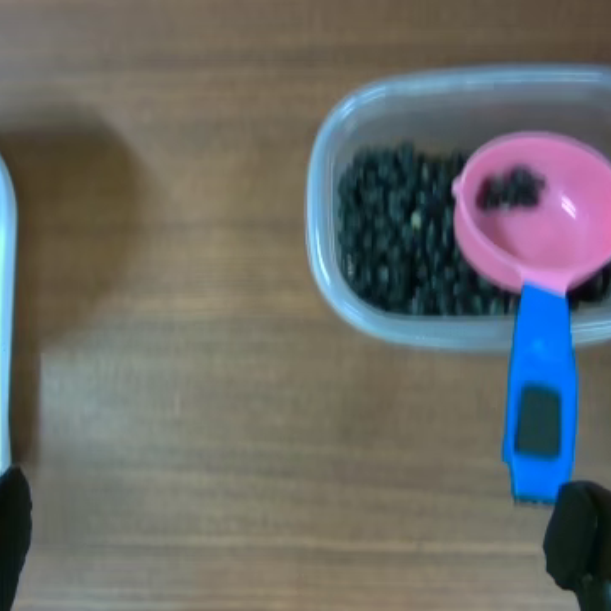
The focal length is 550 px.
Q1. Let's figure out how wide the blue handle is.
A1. 2.5 cm.

